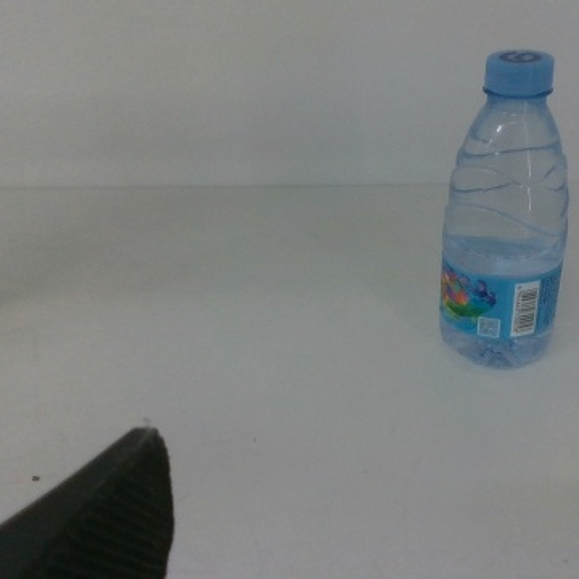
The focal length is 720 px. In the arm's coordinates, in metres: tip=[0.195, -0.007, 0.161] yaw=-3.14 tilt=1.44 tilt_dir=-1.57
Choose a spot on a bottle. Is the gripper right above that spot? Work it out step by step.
Bottle: at (505, 219)
Spot straight below the gripper: below the picture
Gap right in the picture ≈ 0.067 m
Gap up in the picture ≈ 0.244 m
Picture right, in the arm's axes = (cos(yaw), sin(yaw)) = (cos(-3.14), sin(-3.14)) = (-1.000, -0.002)
Picture up, in the arm's axes = (-sin(yaw), cos(yaw)) = (0.002, -1.000)
Move = gap right * picture right + gap up * picture up = 0.067 * (-1.000, -0.002) + 0.244 * (0.002, -1.000) = (-0.067, -0.244) m
Target = tip + move = (0.195, -0.007) + (-0.067, -0.244) = (0.128, -0.251) m
Length of the move = sqrt((-0.067)^2 + (-0.244)^2) = 0.253 m
Lined up (within 0.02 m)? 0.253 >= 0.02, so no
